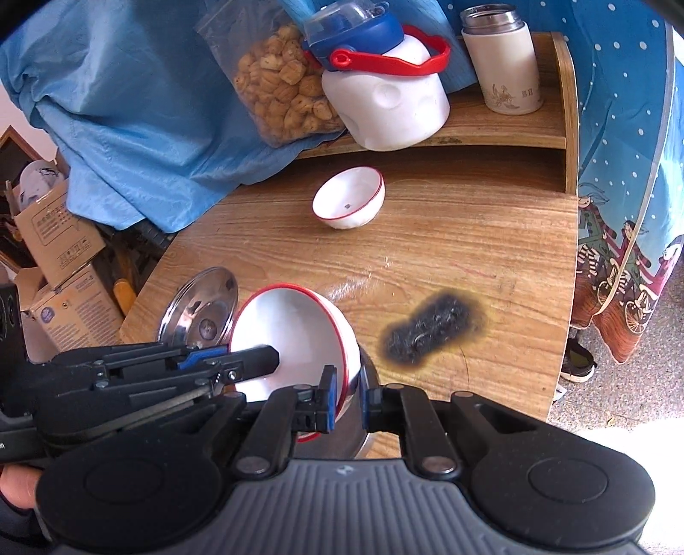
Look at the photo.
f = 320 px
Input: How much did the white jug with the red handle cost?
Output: I can't tell its price from what I see.
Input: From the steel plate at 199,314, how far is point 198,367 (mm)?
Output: 281
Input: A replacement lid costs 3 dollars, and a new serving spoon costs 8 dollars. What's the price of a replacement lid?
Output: 3 dollars.
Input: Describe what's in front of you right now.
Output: My gripper is at a white bowl with a red rim on a wooden table, with a smaller bowl, a shiny metal lid, a dark scorched-looking patch, and a shelf holding drink containers nearby.
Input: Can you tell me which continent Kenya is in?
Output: Kenya is in Africa.
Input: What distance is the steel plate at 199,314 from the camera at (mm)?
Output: 403
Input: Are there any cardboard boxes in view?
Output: Yes, on the left.
